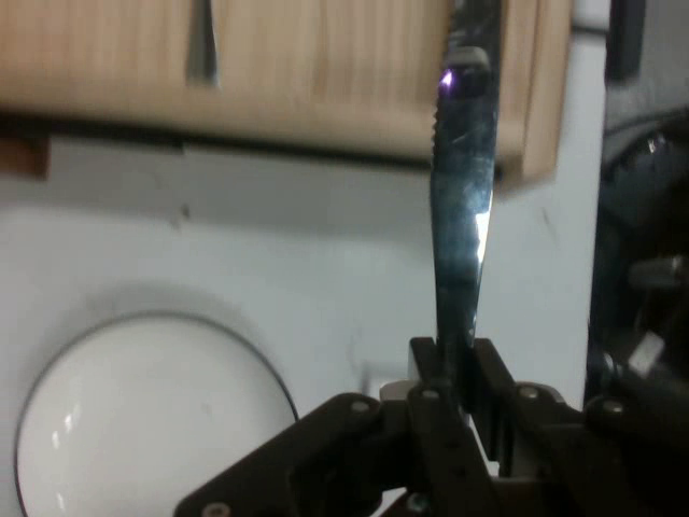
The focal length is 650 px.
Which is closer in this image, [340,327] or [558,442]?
[558,442]

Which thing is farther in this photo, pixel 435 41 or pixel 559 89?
pixel 435 41

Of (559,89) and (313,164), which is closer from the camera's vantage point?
(559,89)

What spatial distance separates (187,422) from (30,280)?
0.474 ft

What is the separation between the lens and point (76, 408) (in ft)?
1.42

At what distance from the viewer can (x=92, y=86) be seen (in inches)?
13.74

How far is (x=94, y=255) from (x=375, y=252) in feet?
0.63

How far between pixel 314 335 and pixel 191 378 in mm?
87

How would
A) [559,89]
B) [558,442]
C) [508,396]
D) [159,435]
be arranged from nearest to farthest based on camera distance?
1. [558,442]
2. [508,396]
3. [559,89]
4. [159,435]

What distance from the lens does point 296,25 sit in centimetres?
43.5

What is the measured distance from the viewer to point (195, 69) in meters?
0.43

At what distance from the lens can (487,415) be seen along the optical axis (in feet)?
0.50

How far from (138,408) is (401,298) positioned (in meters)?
0.19

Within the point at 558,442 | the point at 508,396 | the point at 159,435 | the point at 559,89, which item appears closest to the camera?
the point at 558,442

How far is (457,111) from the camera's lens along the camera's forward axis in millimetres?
157

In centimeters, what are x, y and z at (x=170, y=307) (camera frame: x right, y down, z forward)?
(-11.9, 3.4, 44.5)

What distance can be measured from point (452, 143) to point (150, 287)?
1.089 ft

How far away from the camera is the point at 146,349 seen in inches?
17.22

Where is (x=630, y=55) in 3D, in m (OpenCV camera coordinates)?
(0.196, -0.140, 0.453)

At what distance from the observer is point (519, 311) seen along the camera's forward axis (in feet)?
1.46

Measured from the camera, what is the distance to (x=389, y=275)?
44.5 centimetres

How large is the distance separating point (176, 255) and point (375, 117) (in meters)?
0.17

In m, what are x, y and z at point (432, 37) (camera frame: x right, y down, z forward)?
(0.058, -0.148, 0.438)
